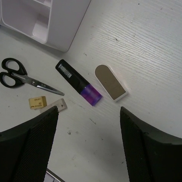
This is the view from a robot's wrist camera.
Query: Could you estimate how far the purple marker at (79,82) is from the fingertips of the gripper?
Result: 126 mm.
